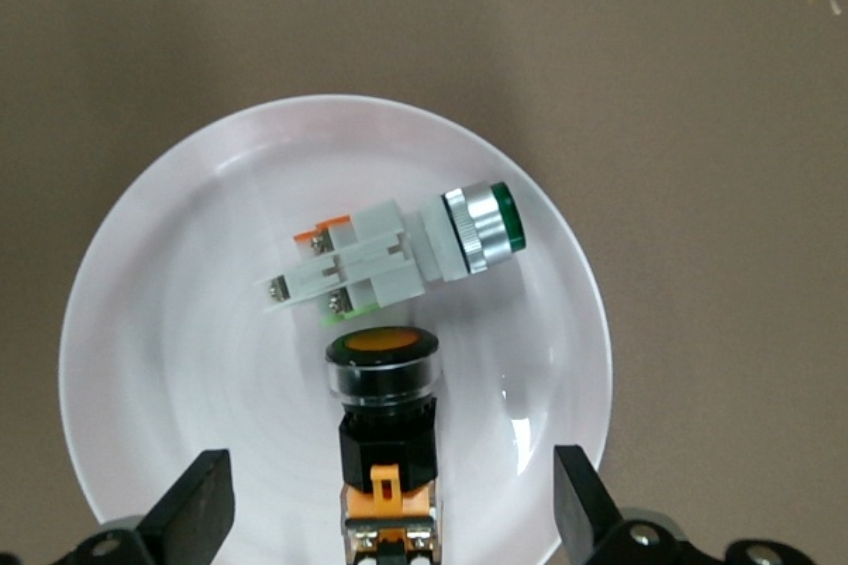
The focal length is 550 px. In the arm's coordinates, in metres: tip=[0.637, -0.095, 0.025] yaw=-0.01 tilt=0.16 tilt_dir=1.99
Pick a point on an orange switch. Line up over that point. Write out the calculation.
Orange switch: pixel (383, 440)
Spot straight below the gripper: (392, 457)
Gap right in the picture ≈ -0.002 m
Gap up in the picture ≈ 0.007 m
Picture right, in the arm's axes = (cos(yaw), sin(yaw)) = (cos(-0.01), sin(-0.01)) = (1.000, -0.010)
Picture up, in the arm's axes = (-sin(yaw), cos(yaw)) = (0.010, 1.000)
Move = gap right · picture right + gap up · picture up = -0.002 · (1.000, -0.010) + 0.007 · (0.010, 1.000) = (-0.002, 0.007) m
New position = tip + move = (0.637, -0.095) + (-0.002, 0.007) = (0.635, -0.088) m
Length of the move = √((-0.002)² + 0.007²) = 0.007 m
Lined up before moving (within 0.02 m)? 0.007 < 0.02, so yes
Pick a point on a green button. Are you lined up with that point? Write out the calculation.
Green button: pixel (397, 257)
Spot straight below the gripper: (392, 457)
Gap right in the picture ≈ 0.002 m
Gap up in the picture ≈ 0.060 m
Picture right, in the arm's axes = (cos(yaw), sin(yaw)) = (cos(-0.01), sin(-0.01)) = (1.000, -0.010)
Picture up, in the arm's axes = (-sin(yaw), cos(yaw)) = (0.010, 1.000)
Move = gap right · picture right + gap up · picture up = 0.002 · (1.000, -0.010) + 0.060 · (0.010, 1.000) = (0.003, 0.060) m
New position = tip + move = (0.637, -0.095) + (0.003, 0.060) = (0.640, -0.035) m
Length of the move = √(0.003² + 0.060²) = 0.060 m
Lined up (within 0.02 m)? 0.060 ≥ 0.02, so no
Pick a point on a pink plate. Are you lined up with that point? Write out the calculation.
Pink plate: pixel (144, 283)
Spot straight below the gripper: (392, 457)
Gap right in the picture ≈ -0.094 m
Gap up in the picture ≈ 0.053 m
Picture right, in the arm's axes = (cos(yaw), sin(yaw)) = (cos(-0.01), sin(-0.01)) = (1.000, -0.010)
Picture up, in the arm's axes = (-sin(yaw), cos(yaw)) = (0.010, 1.000)
Move = gap right · picture right + gap up · picture up = -0.094 · (1.000, -0.010) + 0.053 · (0.010, 1.000) = (-0.093, 0.054) m
New position = tip + move = (0.637, -0.095) + (-0.093, 0.054) = (0.544, -0.041) m
Length of the move = √((-0.093)² + 0.054²) = 0.108 m
Lined up (within 0.02 m)? 0.108 ≥ 0.02, so no
